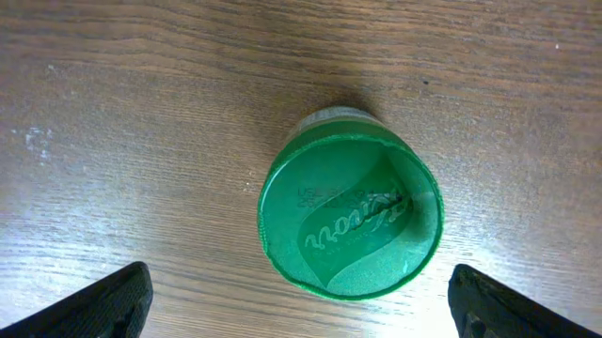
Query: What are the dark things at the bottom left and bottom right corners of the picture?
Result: They look like the black fingertips of the gripper.
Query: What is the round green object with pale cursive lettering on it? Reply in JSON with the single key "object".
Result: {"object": "container with a green lid"}
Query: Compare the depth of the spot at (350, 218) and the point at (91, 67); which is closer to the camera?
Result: The spot at (350, 218).
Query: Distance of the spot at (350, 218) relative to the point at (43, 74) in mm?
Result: About 205 millimeters.
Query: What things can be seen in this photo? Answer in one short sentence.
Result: A container with a green top stands on a brown wooden surface, with two black gripper fingers at the bottom edge.
